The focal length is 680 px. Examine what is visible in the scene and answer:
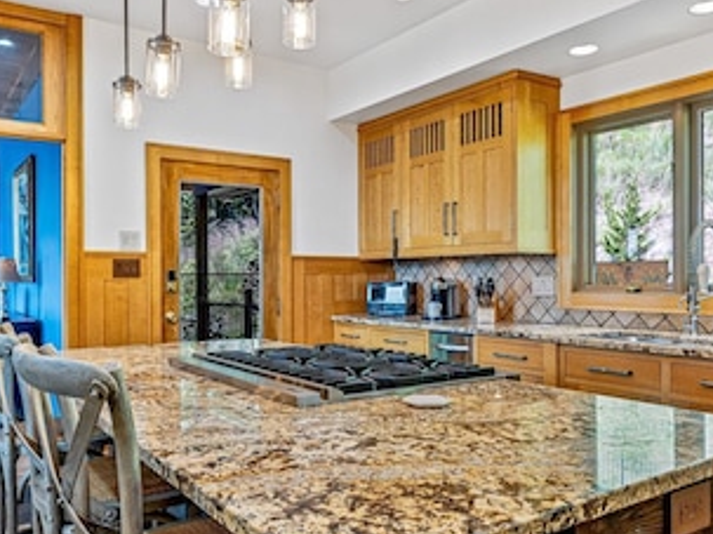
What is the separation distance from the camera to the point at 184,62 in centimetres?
464

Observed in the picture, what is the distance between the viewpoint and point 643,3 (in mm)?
2970

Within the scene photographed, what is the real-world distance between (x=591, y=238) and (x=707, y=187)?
73cm

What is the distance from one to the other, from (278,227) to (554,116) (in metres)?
2.06

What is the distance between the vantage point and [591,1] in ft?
10.3

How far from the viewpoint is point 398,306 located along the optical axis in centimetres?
495

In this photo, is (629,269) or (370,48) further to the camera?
(370,48)

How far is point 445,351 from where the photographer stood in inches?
161

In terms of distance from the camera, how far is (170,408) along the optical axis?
1.67 meters

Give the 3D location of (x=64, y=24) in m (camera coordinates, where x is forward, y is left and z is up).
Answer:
(4.12, 1.74, 1.43)

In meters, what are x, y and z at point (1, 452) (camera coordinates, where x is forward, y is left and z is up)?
(2.21, 1.18, -0.62)

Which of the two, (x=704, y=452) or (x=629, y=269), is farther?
(x=629, y=269)

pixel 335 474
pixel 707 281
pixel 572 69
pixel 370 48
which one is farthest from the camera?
pixel 370 48

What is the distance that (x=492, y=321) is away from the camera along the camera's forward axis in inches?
173

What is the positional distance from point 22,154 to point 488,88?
4071 millimetres

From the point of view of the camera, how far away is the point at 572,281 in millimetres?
4119

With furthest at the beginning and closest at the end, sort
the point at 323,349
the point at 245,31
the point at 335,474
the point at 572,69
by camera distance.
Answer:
the point at 572,69 > the point at 323,349 > the point at 245,31 > the point at 335,474

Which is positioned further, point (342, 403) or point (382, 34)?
point (382, 34)

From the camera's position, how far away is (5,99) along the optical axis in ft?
13.2

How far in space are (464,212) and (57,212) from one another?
2.60 meters

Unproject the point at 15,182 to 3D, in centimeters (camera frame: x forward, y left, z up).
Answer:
(619, 310, 75)

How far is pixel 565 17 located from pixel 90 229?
2938 mm

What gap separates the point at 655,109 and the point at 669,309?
111 centimetres
